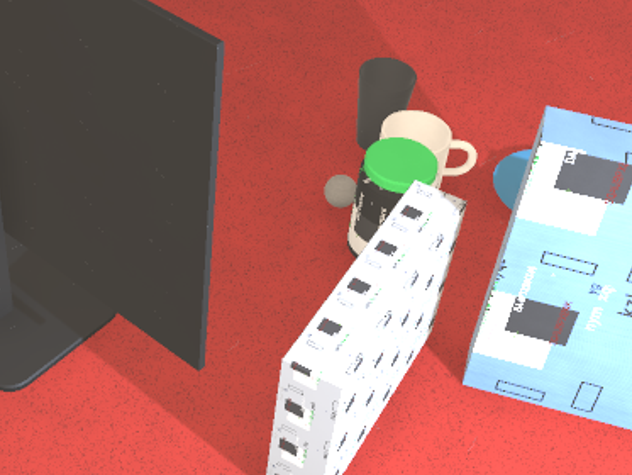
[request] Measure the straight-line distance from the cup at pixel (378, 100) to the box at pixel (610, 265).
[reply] About 17.2 inches.
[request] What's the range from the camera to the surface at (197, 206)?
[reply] About 34.2 inches.
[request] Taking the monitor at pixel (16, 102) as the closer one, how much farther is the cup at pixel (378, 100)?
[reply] About 16.5 inches.
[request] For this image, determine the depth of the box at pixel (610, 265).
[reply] About 40.5 inches.
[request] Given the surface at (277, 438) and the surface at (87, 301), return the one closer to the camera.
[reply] The surface at (277, 438).
